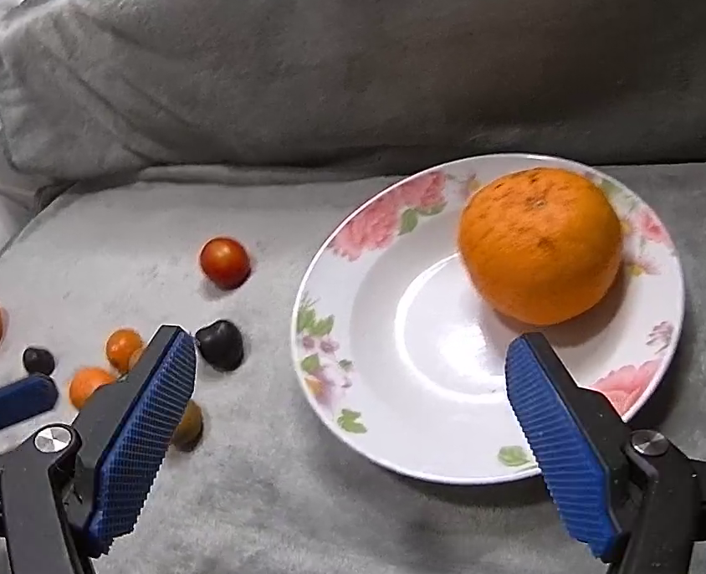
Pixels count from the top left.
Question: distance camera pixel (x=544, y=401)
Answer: 9.5 cm

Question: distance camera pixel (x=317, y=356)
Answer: 23.4 cm

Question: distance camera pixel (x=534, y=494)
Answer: 18.5 cm

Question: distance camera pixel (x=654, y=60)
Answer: 21.8 cm

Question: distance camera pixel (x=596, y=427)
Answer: 8.1 cm

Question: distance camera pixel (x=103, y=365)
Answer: 31.6 cm

